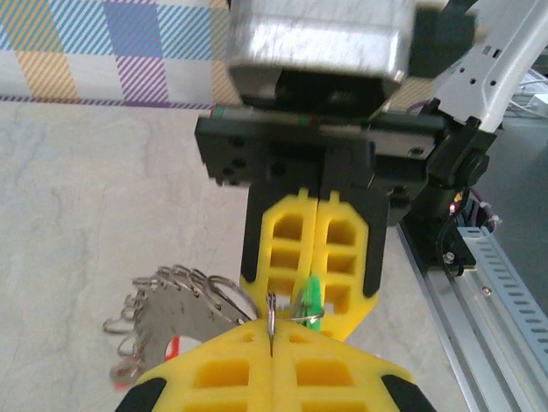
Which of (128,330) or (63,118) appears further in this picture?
(63,118)

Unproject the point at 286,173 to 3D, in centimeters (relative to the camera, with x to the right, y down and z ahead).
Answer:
(0.5, -1.2, 13.0)

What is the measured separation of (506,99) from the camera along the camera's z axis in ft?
1.14

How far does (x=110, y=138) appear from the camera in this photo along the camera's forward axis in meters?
0.56

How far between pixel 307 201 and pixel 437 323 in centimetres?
30.6

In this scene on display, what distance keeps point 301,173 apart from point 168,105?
637mm

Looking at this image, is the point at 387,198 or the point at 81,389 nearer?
the point at 387,198

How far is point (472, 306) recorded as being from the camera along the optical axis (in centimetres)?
37.4

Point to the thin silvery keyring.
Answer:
[271,315]

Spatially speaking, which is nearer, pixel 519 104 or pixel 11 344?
pixel 11 344

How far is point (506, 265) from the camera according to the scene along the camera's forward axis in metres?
0.42

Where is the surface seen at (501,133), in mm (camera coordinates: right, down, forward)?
(435, -138, 660)

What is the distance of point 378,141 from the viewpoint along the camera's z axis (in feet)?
0.46

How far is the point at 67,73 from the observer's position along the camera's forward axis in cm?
64.2

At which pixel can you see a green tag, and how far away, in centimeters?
(310,300), 11.3 centimeters

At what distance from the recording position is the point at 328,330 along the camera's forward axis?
0.12 m

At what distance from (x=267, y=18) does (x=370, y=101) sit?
0.126 ft

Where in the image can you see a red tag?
[174, 349]

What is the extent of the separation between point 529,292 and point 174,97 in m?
0.65

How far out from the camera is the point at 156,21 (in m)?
0.59
